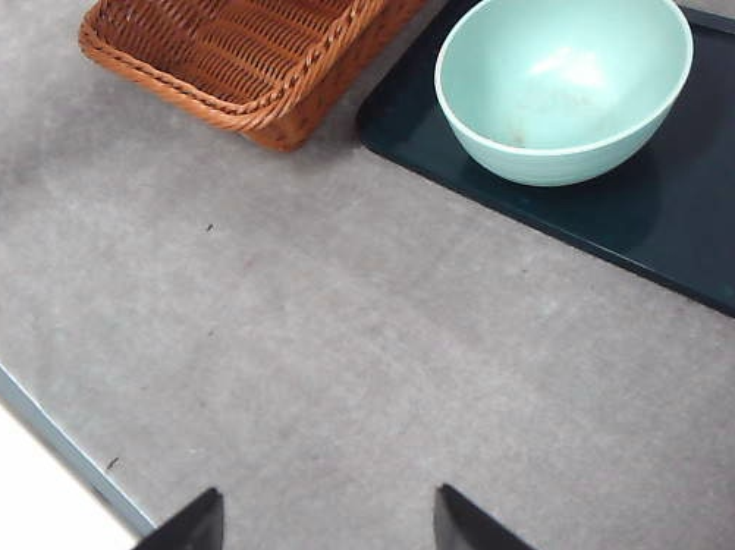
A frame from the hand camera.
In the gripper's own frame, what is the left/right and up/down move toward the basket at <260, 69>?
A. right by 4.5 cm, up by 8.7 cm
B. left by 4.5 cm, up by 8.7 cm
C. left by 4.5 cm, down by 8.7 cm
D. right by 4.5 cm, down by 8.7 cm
B
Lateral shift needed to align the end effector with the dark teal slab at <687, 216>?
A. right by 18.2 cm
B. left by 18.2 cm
A
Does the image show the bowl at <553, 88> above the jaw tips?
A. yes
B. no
A
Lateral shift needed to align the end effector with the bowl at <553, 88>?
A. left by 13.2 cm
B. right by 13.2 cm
B
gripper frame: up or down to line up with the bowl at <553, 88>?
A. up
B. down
A
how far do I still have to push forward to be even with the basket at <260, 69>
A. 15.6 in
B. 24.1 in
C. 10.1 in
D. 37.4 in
A
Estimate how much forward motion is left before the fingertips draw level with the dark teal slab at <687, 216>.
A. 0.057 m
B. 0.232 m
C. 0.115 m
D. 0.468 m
B
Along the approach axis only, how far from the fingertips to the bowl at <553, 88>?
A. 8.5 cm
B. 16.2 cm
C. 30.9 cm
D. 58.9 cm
C
